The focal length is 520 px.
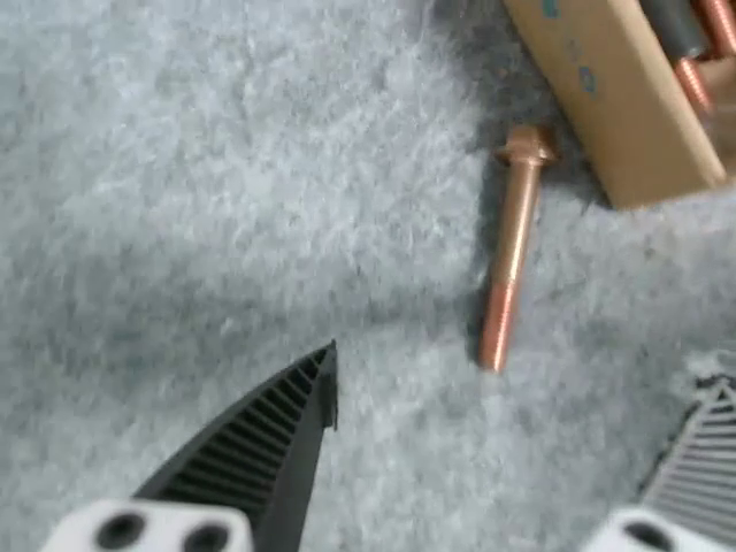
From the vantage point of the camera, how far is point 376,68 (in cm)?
17.3

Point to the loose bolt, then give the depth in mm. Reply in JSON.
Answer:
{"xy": [512, 246], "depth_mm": 160}

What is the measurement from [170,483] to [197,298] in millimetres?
103

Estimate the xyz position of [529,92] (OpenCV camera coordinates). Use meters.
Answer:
(0.053, -0.059, 0.169)

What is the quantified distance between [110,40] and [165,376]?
0.389ft

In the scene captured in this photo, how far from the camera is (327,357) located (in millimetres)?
126

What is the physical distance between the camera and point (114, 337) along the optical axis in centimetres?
18.0

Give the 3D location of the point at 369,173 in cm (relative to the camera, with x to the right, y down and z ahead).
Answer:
(0.1, -3.4, 17.3)

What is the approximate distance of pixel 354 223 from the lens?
0.568 ft

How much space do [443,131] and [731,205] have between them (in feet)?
0.306

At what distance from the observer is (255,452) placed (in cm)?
9.3

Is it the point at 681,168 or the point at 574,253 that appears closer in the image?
the point at 681,168

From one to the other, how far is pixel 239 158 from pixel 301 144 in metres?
0.022

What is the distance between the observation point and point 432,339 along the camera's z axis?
0.170m

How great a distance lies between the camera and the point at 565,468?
0.166 metres

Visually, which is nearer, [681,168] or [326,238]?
[681,168]

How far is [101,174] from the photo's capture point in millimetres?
181

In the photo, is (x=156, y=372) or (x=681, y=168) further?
(x=156, y=372)
